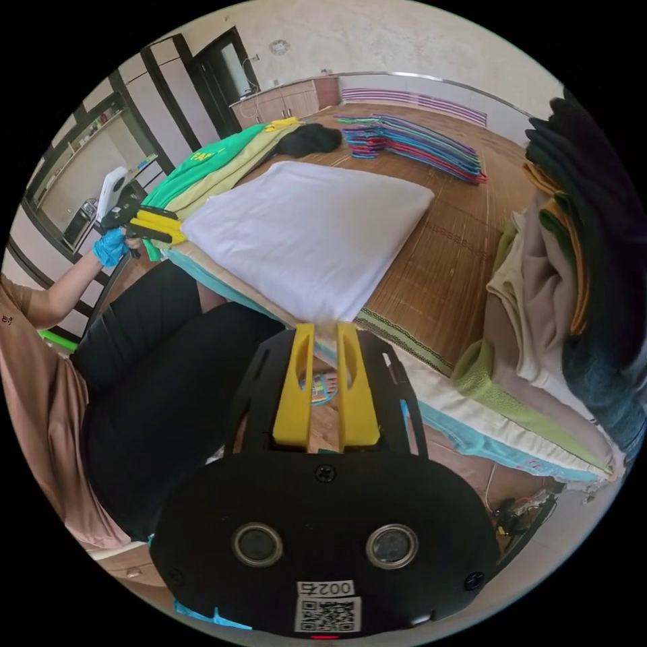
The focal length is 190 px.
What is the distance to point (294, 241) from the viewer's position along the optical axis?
264mm

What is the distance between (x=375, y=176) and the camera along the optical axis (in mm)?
312

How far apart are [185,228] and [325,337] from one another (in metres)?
0.387

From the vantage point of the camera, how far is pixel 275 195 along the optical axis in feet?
1.074

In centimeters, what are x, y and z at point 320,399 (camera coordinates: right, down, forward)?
(-1.9, 29.4, 74.8)

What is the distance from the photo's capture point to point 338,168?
0.342 metres

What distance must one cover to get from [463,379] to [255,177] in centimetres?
65.7

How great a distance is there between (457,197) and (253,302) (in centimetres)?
46.3

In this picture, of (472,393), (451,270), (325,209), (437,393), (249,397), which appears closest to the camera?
(249,397)

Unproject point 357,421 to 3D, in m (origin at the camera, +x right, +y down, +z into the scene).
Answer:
(0.012, 0.035, 0.065)

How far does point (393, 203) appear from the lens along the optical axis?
27.7cm

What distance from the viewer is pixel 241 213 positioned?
0.308 metres

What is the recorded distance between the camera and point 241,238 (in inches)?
10.95

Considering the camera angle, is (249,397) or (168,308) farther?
(168,308)

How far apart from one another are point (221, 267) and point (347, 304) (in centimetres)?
21.6

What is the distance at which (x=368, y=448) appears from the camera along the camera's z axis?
58 millimetres

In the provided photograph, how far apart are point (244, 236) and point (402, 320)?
278mm

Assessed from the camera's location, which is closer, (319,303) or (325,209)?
(319,303)

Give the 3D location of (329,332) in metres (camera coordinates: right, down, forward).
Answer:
(0.005, 0.005, 0.211)

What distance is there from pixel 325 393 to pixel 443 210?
712 mm

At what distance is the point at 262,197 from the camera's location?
1.079 ft

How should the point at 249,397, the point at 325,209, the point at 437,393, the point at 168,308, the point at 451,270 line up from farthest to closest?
the point at 168,308 → the point at 325,209 → the point at 451,270 → the point at 437,393 → the point at 249,397

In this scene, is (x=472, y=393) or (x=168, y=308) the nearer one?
(x=472, y=393)
